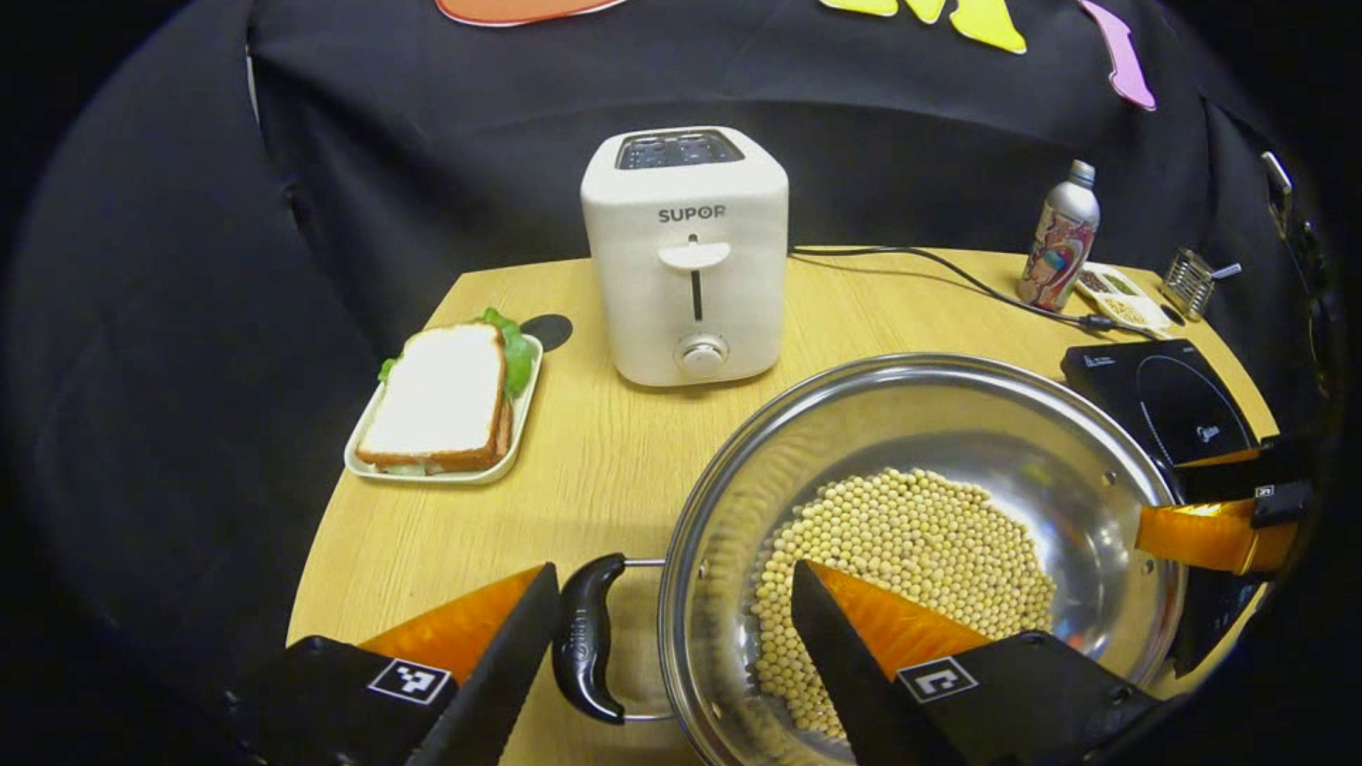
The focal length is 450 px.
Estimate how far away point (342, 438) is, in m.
0.44
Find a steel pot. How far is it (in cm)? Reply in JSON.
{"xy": [1063, 455], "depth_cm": 17.7}
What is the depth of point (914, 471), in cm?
22.4
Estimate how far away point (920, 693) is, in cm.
6.0
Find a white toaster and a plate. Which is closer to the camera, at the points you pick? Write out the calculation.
White toaster: at (690, 252), depth ≈ 22.2 cm
Plate: at (519, 419), depth ≈ 27.6 cm
Depths: 22.2 < 27.6
Answer: white toaster
